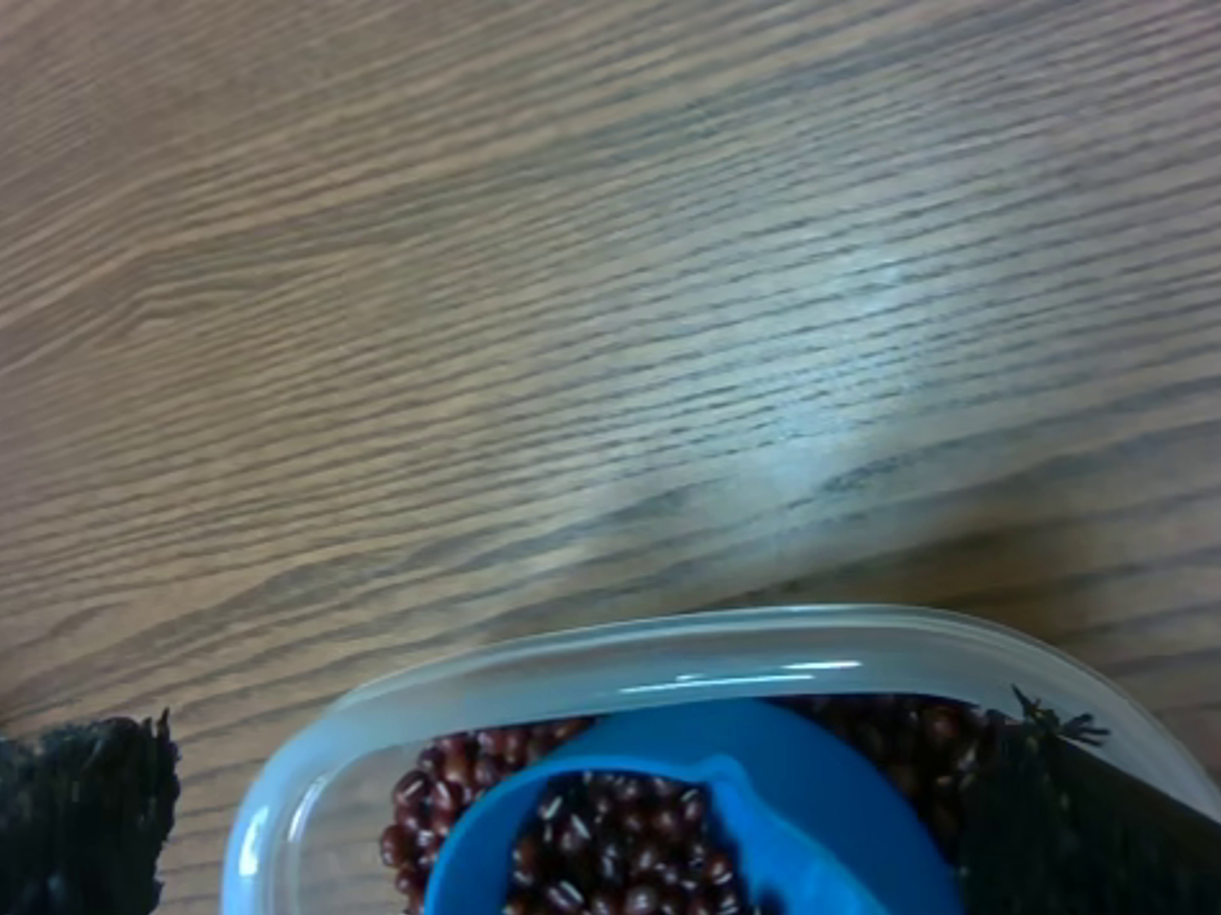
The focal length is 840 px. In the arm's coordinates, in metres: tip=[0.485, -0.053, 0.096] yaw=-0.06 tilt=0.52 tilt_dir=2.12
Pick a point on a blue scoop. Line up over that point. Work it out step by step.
Blue scoop: pixel (836, 852)
Spot straight below the gripper: (649, 695)
Error right in the image ≈ 0.027 m
Error up in the image ≈ -0.016 m
Image right, in the arm's axes = (cos(yaw), sin(yaw)) = (cos(-0.06), sin(-0.06)) = (0.998, -0.060)
Image up, in the arm's axes = (-sin(yaw), cos(yaw)) = (0.060, 0.998)
Move = error right × image right + error up × image up = 0.027 × (0.998, -0.060) + (-0.016) × (0.060, 0.998) = (0.026, -0.018) m
Target = tip + move = (0.485, -0.053) + (0.026, -0.018) = (0.511, -0.071) m
Length of the move = √(0.026² + (-0.018)²) = 0.032 m
Lined up before the move (within 0.02 m)? 0.032 ≥ 0.02, so no
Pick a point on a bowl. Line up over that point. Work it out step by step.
Bowl: pixel (304, 877)
Spot straight below the gripper: (649, 695)
Error right in the image ≈ -0.068 m
Error up in the image ≈ -0.043 m
Image right, in the arm's axes = (cos(yaw), sin(yaw)) = (cos(-0.06), sin(-0.06)) = (0.998, -0.060)
Image up, in the arm's axes = (-sin(yaw), cos(yaw)) = (0.060, 0.998)
Move = error right × image right + error up × image up = -0.068 × (0.998, -0.060) + (-0.043) × (0.060, 0.998) = (-0.070, -0.039) m
Target = tip + move = (0.485, -0.053) + (-0.070, -0.039) = (0.415, -0.092) m
Length of the move = √((-0.070)² + (-0.039)²) = 0.080 m
Lined up before the move (within 0.02 m)? 0.080 ≥ 0.02, so no
